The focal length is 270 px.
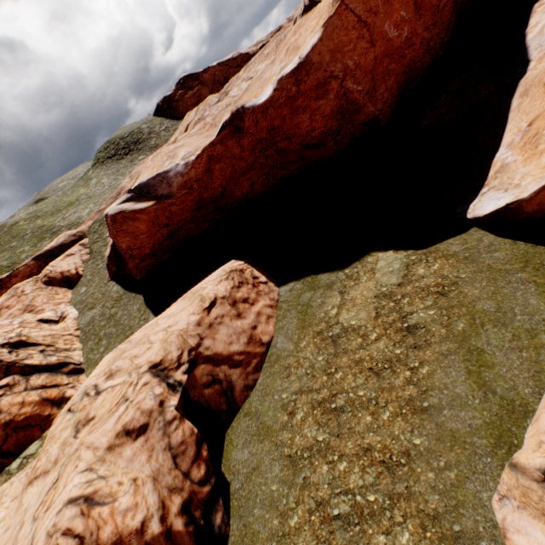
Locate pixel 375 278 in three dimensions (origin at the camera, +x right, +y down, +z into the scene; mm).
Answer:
(4901, 264, 13016)

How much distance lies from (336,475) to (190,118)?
30154 millimetres

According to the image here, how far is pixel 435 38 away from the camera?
19766 millimetres

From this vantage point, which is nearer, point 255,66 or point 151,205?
point 151,205

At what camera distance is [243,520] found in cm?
879

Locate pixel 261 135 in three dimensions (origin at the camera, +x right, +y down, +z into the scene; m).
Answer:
(-0.74, -8.85, 17.64)

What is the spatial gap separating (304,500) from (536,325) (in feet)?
31.3

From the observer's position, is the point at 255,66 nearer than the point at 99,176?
Yes

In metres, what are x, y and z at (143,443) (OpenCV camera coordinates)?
(-4.32, 5.72, 9.12)

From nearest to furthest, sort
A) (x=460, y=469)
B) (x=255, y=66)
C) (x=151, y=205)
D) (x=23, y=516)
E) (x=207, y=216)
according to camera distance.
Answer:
(x=460, y=469)
(x=23, y=516)
(x=151, y=205)
(x=207, y=216)
(x=255, y=66)

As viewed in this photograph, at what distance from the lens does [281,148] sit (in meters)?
18.9

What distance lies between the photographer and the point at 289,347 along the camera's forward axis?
498 inches

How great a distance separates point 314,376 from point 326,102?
619 inches

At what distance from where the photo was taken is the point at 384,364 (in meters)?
10.4

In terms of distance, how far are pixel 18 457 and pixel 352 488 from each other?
1617 centimetres

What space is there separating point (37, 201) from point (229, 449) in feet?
295

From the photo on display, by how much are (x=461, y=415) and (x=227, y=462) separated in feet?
26.8

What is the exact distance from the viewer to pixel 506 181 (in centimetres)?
1177

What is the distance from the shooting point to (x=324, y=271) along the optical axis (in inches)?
576

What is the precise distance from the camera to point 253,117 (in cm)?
1652

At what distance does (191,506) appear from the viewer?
339 inches

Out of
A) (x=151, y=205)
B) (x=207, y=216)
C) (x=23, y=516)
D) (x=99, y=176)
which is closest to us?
(x=23, y=516)

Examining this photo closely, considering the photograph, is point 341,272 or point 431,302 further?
point 341,272
